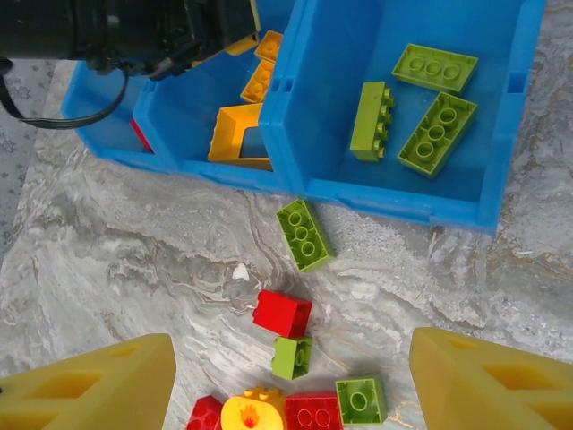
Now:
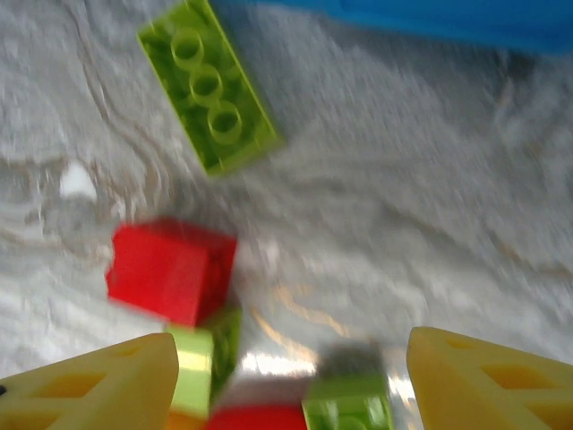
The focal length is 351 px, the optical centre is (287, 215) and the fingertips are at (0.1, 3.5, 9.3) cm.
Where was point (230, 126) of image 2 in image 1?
[310, 250]
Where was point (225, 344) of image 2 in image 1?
[302, 353]
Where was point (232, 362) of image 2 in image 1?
[305, 365]
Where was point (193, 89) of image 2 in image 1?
[296, 234]
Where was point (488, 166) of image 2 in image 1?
[427, 271]
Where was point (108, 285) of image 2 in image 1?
[254, 317]
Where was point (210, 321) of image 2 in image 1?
[296, 338]
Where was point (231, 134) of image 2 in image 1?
[310, 254]
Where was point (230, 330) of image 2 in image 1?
[305, 346]
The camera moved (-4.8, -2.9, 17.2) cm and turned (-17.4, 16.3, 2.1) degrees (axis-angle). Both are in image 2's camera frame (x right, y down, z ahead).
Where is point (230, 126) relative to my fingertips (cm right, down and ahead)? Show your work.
Same point in image 1: (310, 250)
Lens distortion: small
With the camera's turn undone = (310, 250) rotated by (17.4, -16.3, -2.1) degrees = (207, 142)
Parallax in x = 207 − 230 = -23 px
Pixels from centre = 207 − 287 = -80 px
Depth = (focal length × move right − pixels from centre × move ahead) ÷ parallax = (351 × (-4.8) − (-80) × 17.2) ÷ (-23) = (-1684.8 − (-1376)) ÷ (-23) = -308.8 ÷ (-23) = 13.4 cm
Right of the camera = (x − centre x) × depth ÷ focal length = (230 − 287) × 13.4 ÷ 351 = -2.2 cm
Down from the camera = (y − centre y) × depth ÷ focal length = (126 − 215) × 13.4 ÷ 351 = -3.4 cm
From the fingertips = (right, down, depth) − fingertips = (-2.2, -3.4, 13.4) − (0.1, 3.5, 9.3) = (-2.3, -6.9, 4.1) cm
Is that point where the fingertips would close? no
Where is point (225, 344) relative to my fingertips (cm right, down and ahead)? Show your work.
Same point in image 1: (302, 353)
Lens distortion: small
With the camera's turn undone = (302, 353) rotated by (17.4, -16.3, -2.1) degrees = (205, 243)
Parallax in y = 243 − 344 = -101 px
Pixels from centre = 243 − 215 = 28 px
Depth = (focal length × move down − pixels from centre × move ahead) ÷ parallax = (351 × (-2.9) − 28 × 17.2) ÷ (-101) = (-1017.9 − 481.6) ÷ (-101) = -1499.5 ÷ (-101) = 14.8 cm
Right of the camera = (x − centre x) × depth ÷ focal length = (225 − 287) × 14.8 ÷ 351 = -2.6 cm
Down from the camera = (y − centre y) × depth ÷ focal length = (344 − 215) × 14.8 ÷ 351 = 5.4 cm
From the fingertips = (right, down, depth) − fingertips = (-2.6, 5.4, 14.8) − (0.1, 3.5, 9.3) = (-2.7, 1.9, 5.5) cm
Is that point where the fingertips would close? no
